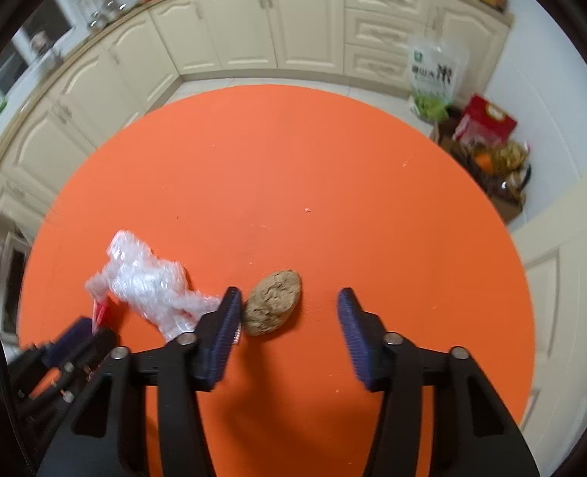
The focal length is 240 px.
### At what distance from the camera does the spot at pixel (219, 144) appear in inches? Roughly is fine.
The camera is 7 inches from the spot at pixel (219, 144).

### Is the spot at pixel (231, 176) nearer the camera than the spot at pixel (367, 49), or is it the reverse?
The spot at pixel (231, 176) sits closer.

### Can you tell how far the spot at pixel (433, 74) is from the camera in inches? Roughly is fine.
Around 31 inches.

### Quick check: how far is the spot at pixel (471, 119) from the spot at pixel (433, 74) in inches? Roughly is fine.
Estimated: 13 inches.

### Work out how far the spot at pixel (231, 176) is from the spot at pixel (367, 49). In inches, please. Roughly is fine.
I'd say 50 inches.

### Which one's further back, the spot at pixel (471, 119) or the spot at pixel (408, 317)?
The farther one is the spot at pixel (471, 119).

